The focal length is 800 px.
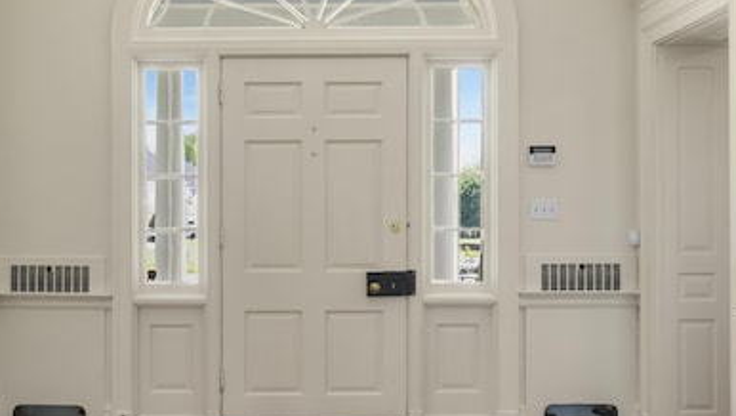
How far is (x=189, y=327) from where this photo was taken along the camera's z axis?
4.93 m

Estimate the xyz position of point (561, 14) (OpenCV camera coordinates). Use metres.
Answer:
(1.20, -1.21, 5.05)

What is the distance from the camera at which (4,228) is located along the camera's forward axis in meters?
4.85

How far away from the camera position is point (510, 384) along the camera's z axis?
4.96 m

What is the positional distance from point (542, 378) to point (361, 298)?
4.00 feet

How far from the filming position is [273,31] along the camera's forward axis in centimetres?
497

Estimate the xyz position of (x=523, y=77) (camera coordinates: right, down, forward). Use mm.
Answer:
(960, -809, 5013)

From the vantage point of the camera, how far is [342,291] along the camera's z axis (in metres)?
4.97

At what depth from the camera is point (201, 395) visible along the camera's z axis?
194 inches

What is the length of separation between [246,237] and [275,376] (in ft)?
2.88

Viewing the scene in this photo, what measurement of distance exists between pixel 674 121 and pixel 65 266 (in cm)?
376

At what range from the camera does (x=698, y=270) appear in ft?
15.8

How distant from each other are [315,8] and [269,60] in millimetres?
439

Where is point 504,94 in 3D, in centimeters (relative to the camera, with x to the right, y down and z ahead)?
(84, -70, 499)

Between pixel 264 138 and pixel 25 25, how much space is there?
5.32ft

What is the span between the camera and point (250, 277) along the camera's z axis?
4.94 meters

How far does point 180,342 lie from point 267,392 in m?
0.62

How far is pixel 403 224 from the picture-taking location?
4998 millimetres
